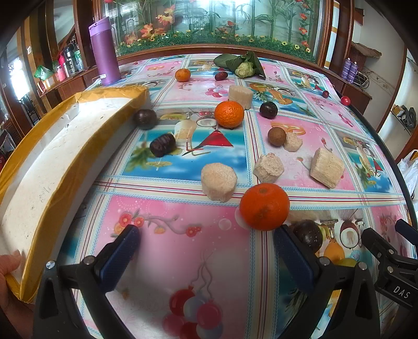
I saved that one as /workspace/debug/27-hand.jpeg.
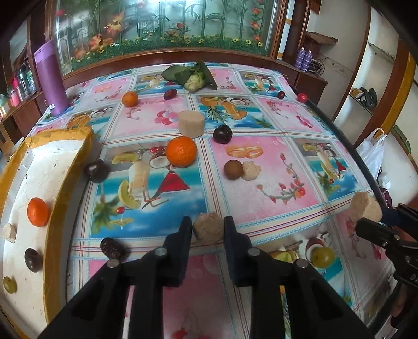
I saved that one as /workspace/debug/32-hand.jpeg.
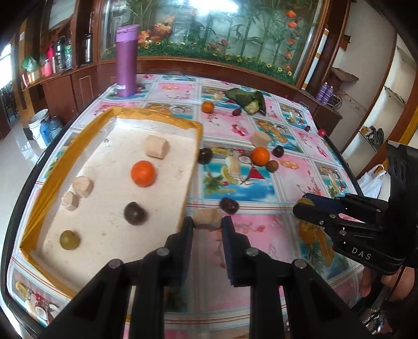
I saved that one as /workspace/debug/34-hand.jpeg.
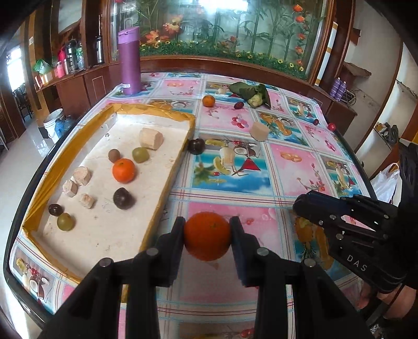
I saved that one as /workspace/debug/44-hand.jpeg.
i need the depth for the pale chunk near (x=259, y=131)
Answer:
11.4 inches
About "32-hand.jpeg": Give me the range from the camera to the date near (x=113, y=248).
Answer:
4.2 inches
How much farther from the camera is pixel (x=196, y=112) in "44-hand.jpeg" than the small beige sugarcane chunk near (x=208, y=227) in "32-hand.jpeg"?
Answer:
9.3 inches
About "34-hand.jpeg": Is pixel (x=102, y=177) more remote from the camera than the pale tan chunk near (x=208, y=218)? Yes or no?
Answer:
yes
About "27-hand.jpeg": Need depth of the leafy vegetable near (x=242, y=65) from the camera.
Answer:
11.0 inches
